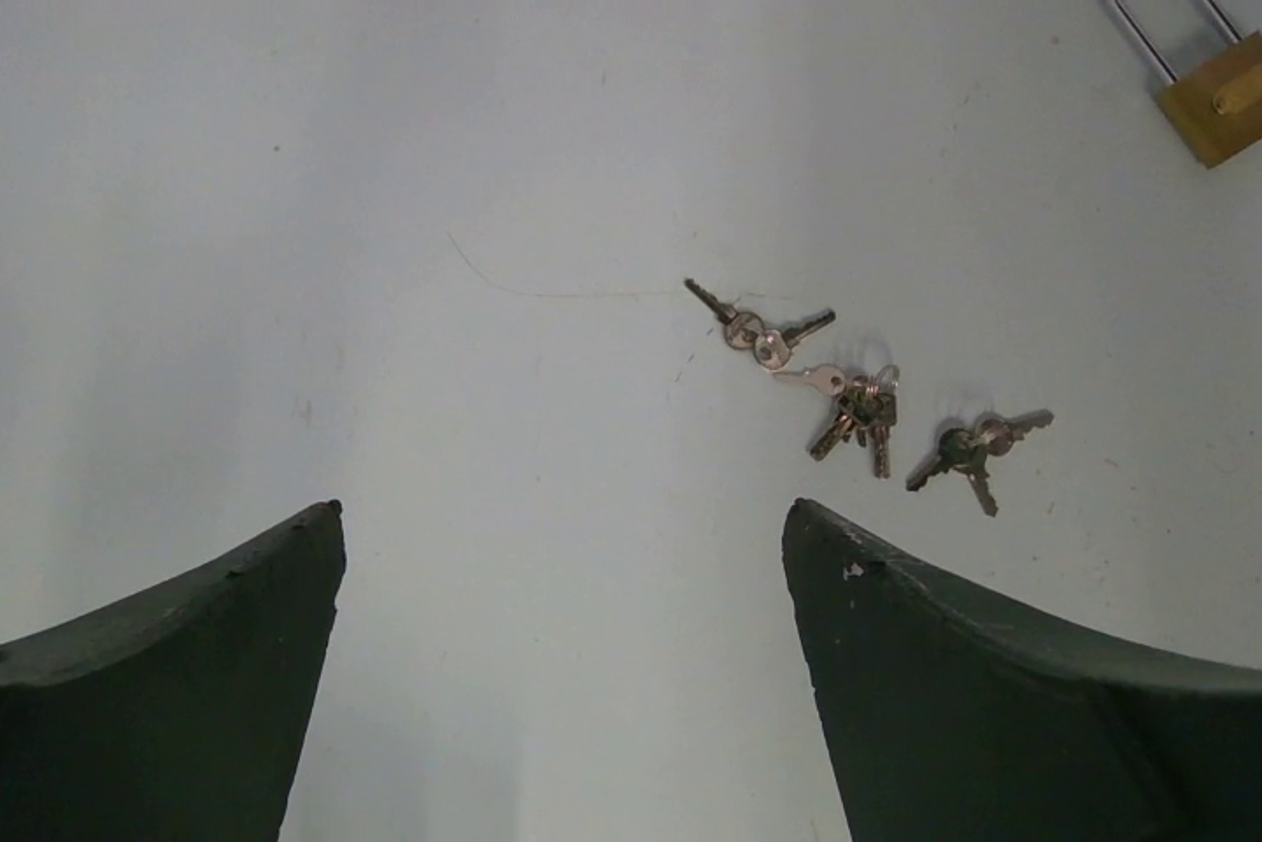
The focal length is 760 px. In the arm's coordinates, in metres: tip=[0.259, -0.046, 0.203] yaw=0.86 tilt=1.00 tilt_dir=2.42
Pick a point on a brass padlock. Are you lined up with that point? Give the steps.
Brass padlock: pixel (1238, 97)
Spot straight below the gripper: (558, 520)
Gap right in the image: about 0.323 m
Gap up in the image: about 0.198 m
Image right, in the arm's axes = (cos(yaw), sin(yaw)) = (cos(0.86), sin(0.86)) = (0.652, 0.758)
Image up, in the arm's axes = (-sin(yaw), cos(yaw)) = (-0.758, 0.652)
Move = gap right * image right + gap up * image up = 0.323 * (0.652, 0.758) + 0.198 * (-0.758, 0.652) = (0.061, 0.374) m
Goal = tip + move = (0.259, -0.046) + (0.061, 0.374) = (0.320, 0.328) m
Length of the move = sqrt(0.061^2 + 0.374^2) = 0.379 m
Lined up (within 0.02 m)? 0.379 >= 0.02, so no
